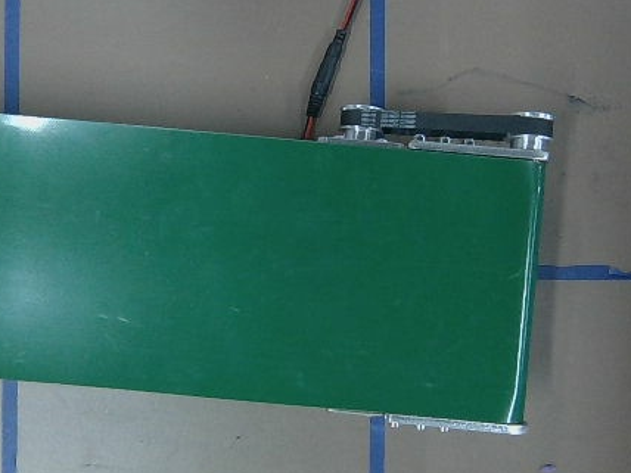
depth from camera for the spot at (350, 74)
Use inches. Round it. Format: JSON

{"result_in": 18}

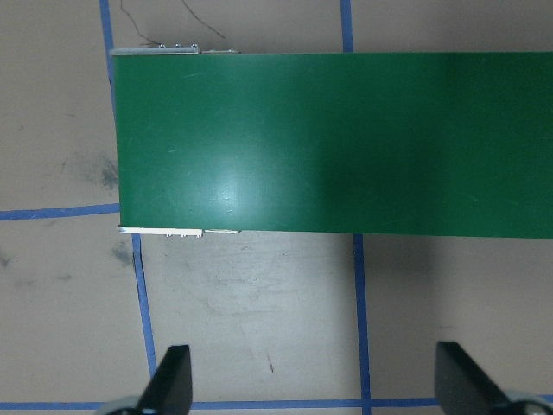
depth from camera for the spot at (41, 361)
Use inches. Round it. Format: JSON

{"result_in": 19}

